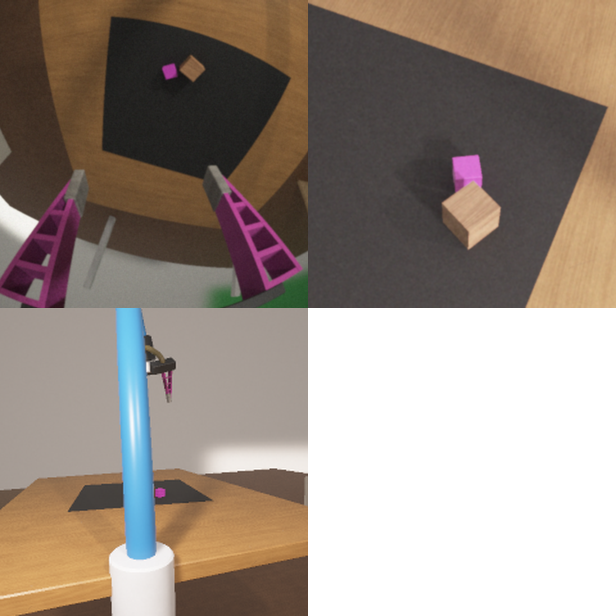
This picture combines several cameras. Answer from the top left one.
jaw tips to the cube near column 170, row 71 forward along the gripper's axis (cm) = 24
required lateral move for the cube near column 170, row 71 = right
